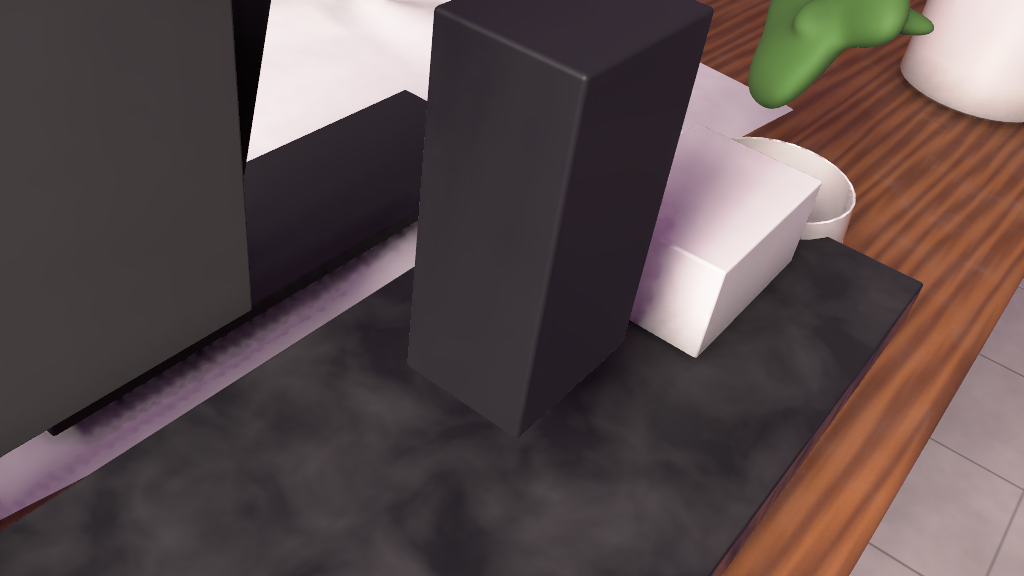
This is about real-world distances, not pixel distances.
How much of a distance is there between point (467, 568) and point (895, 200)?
59.6 cm

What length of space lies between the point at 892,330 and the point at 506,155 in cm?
37.6

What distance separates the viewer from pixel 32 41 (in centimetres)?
33.1

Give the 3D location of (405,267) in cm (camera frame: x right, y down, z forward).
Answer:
(-7.7, -1.5, 68.6)

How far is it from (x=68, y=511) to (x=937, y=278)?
645 mm

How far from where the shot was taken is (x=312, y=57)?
91.0 cm

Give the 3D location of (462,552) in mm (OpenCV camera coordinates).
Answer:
(-22, 116, 418)

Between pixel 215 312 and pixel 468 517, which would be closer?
pixel 468 517

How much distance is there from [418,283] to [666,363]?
0.206m

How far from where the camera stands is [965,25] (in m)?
0.948

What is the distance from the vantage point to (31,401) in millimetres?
409

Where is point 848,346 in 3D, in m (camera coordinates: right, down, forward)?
(0.198, 0.034, 0.559)

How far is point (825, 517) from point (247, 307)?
1.153ft

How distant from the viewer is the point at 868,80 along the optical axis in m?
1.028

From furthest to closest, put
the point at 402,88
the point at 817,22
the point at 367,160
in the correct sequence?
the point at 402,88
the point at 367,160
the point at 817,22

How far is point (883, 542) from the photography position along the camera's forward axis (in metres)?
1.498

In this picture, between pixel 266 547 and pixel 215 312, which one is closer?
pixel 266 547

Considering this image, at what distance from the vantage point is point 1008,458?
167.5 centimetres

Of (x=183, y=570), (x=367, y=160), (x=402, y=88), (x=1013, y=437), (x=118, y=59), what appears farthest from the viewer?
(x=1013, y=437)

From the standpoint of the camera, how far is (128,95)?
0.374 meters

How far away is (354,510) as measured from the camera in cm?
42.8

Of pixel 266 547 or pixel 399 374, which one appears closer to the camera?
pixel 266 547

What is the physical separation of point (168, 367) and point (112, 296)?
0.515 feet
